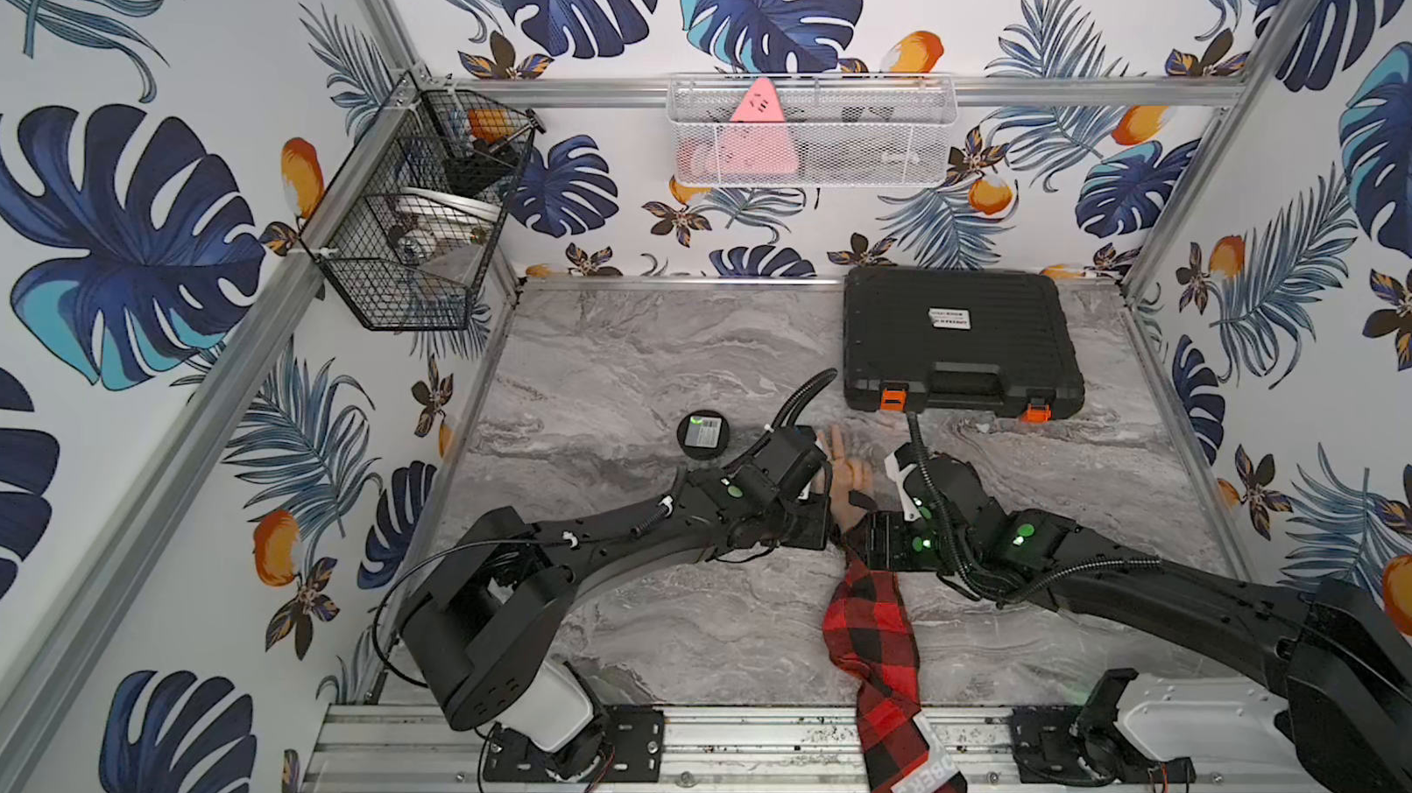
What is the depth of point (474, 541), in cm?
46.8
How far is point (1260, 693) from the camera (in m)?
0.52
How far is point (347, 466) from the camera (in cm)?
82.1
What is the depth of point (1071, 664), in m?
0.82
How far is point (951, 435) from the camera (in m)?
1.03
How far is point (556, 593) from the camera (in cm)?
44.4
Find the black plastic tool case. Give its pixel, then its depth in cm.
(982, 341), 106.5 cm
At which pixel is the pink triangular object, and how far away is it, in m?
(758, 129), 0.941 m
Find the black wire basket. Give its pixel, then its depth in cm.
(403, 237), 85.2 cm
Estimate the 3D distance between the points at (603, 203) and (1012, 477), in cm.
81.7
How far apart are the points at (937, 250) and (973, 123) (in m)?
0.27
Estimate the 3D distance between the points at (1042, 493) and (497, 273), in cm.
101.5
